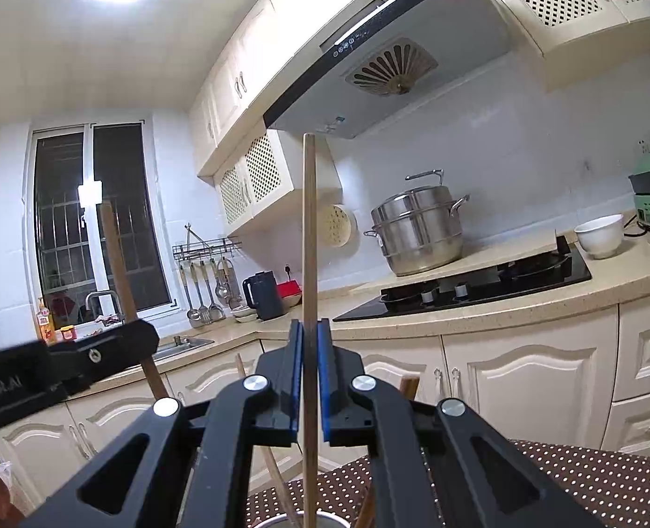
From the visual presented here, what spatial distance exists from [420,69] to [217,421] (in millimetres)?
1150

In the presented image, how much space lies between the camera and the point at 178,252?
1544mm

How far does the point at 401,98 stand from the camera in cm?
101.7

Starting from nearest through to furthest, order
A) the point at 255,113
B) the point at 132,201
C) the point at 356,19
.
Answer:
the point at 356,19 → the point at 255,113 → the point at 132,201

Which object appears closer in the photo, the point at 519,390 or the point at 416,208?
the point at 519,390

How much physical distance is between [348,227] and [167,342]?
1.155 meters

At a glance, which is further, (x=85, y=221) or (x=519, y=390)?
(x=85, y=221)

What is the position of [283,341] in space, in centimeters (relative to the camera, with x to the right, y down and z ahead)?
(-15.4, 28.9, 104.7)

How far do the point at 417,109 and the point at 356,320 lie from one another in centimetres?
89.4

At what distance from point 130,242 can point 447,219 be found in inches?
65.37

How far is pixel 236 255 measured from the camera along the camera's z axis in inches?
70.62

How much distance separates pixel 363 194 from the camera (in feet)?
4.465

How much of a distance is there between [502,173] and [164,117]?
202.8 centimetres

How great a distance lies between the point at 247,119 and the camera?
1263 millimetres

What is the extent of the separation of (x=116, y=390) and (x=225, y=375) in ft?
1.454

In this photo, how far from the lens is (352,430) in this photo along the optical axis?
2.63 inches

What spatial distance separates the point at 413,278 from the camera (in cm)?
77.6

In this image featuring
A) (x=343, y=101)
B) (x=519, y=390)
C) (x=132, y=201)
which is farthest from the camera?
(x=132, y=201)

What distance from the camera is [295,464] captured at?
113.2 centimetres

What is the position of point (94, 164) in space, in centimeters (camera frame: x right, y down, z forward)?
(-146.5, -62.7, 131.7)

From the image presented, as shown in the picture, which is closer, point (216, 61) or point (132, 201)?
point (216, 61)

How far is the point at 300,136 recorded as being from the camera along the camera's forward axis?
1309 millimetres

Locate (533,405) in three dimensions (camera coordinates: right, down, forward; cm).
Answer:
(44.7, 30.5, 43.7)
